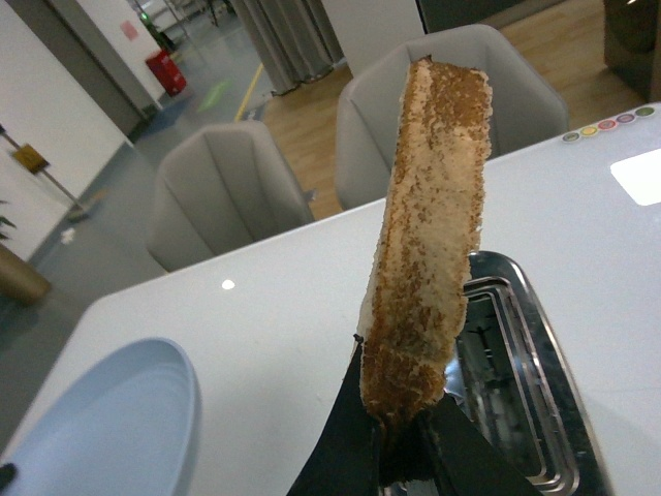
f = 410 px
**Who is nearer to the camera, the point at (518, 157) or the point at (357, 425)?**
point at (357, 425)

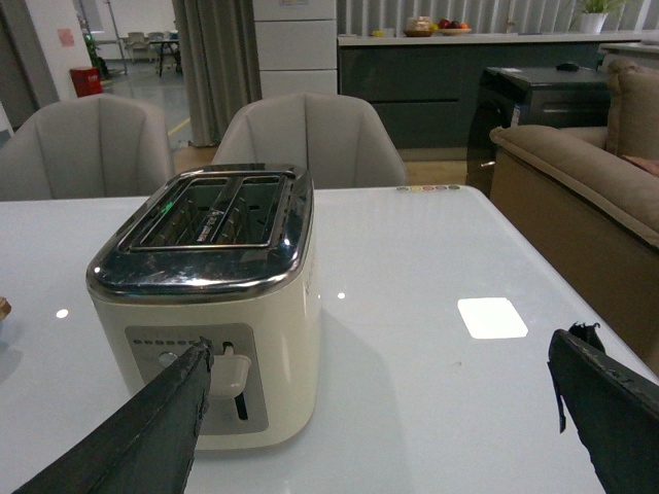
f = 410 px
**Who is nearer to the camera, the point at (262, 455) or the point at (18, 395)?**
point at (262, 455)

